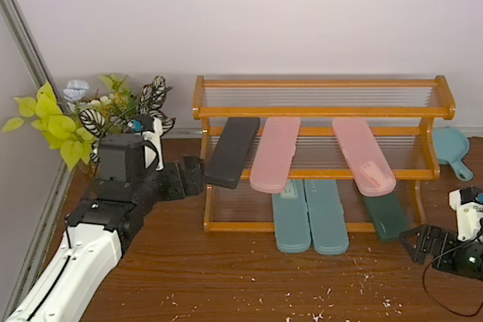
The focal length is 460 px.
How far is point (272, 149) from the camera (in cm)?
97.2
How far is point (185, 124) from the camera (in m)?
0.959
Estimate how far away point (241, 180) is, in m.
0.936
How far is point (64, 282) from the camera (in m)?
0.501
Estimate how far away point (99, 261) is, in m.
0.550
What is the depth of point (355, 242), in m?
1.017
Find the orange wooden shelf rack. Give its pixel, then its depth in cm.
(360, 152), 96.0 cm
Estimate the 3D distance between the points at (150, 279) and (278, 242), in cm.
28.4
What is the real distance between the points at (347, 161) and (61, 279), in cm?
61.8
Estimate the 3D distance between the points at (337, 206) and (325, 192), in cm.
4.3
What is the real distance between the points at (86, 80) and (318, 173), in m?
0.525
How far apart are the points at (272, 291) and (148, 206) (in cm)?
36.7
